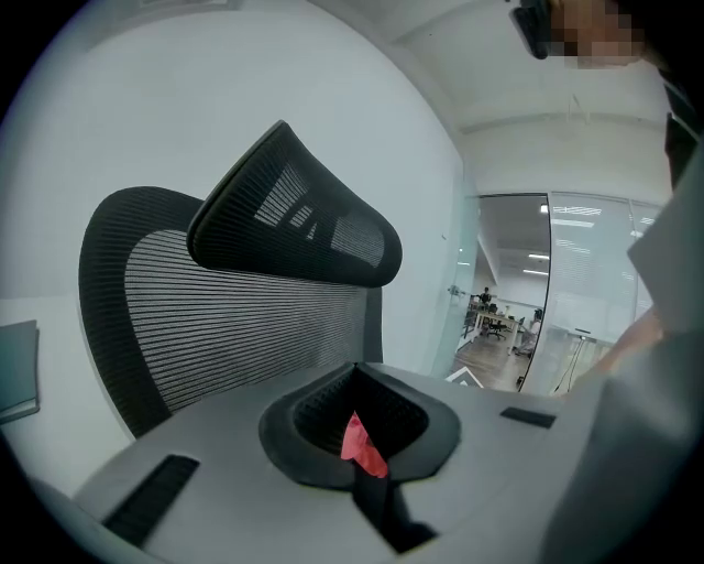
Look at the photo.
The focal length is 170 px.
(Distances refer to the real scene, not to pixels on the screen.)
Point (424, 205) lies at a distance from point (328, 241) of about 100 centimeters.
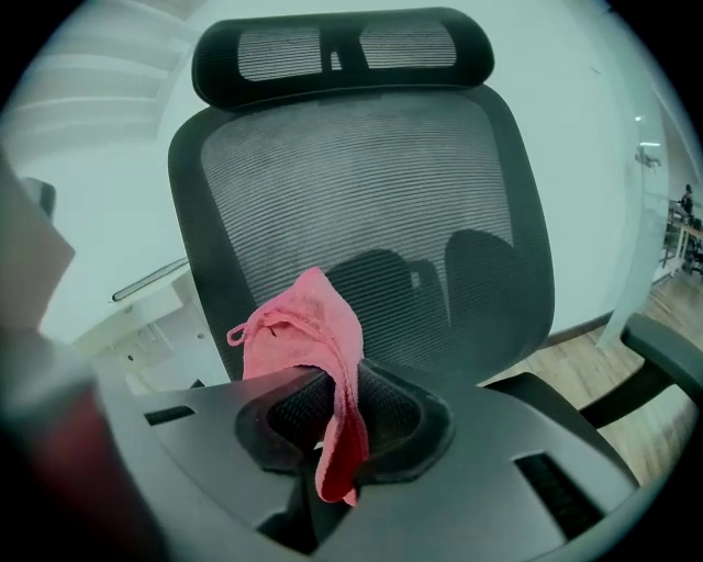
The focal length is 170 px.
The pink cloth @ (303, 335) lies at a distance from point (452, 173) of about 22 centimeters.
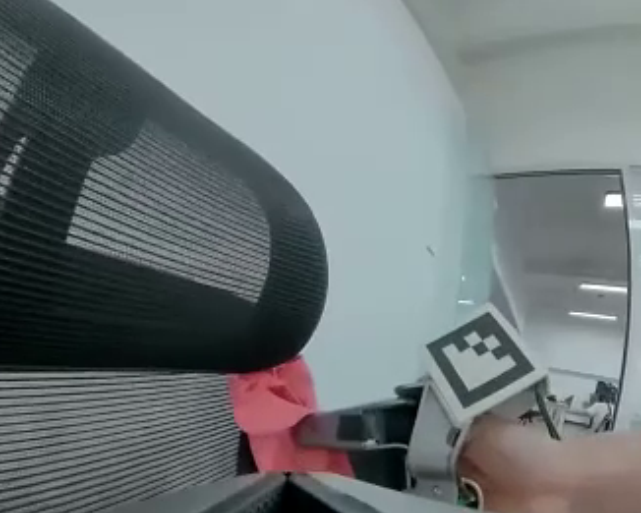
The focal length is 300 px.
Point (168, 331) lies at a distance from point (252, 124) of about 53 centimeters.
